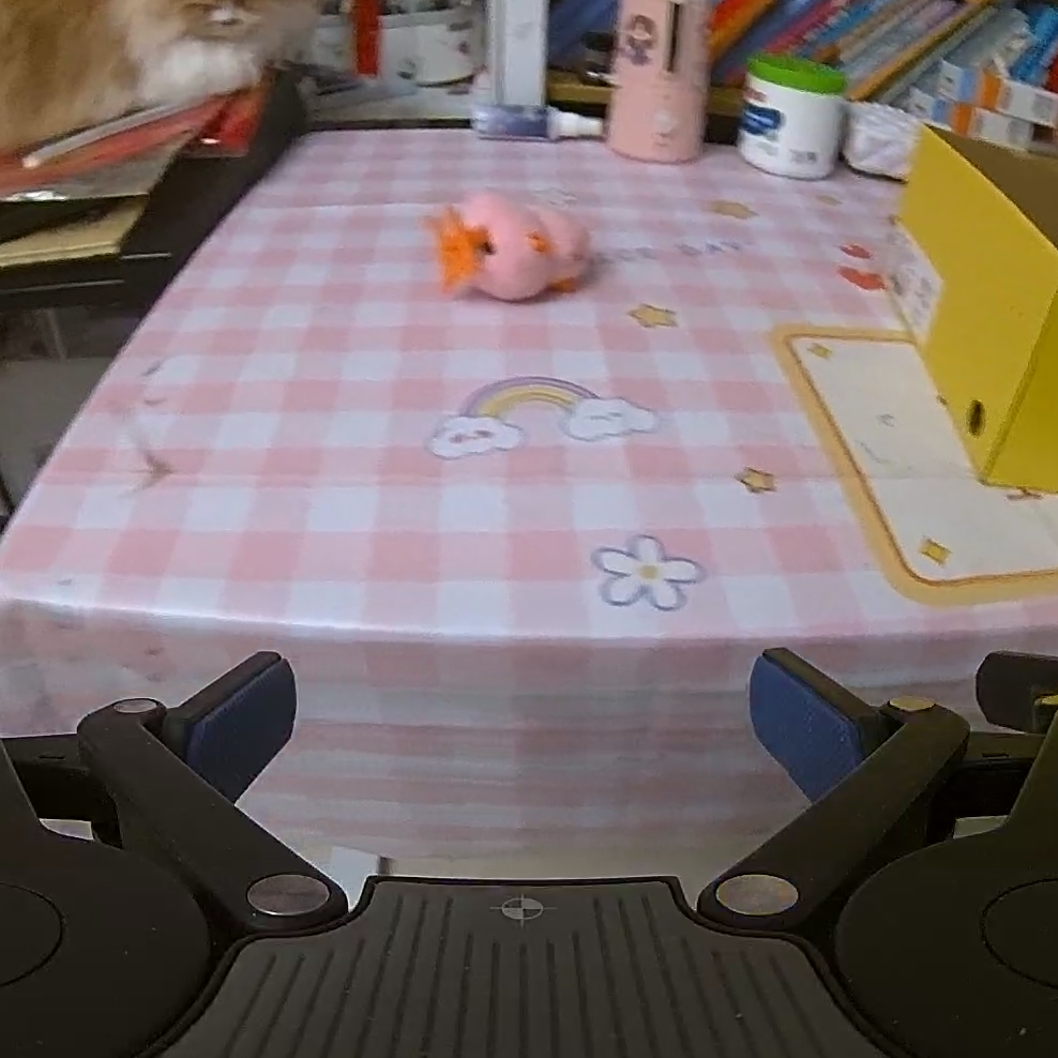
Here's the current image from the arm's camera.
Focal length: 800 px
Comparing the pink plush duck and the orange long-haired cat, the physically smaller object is the pink plush duck.
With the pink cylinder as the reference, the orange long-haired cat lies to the left in the picture.
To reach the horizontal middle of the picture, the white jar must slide left.
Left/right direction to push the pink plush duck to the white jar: right.
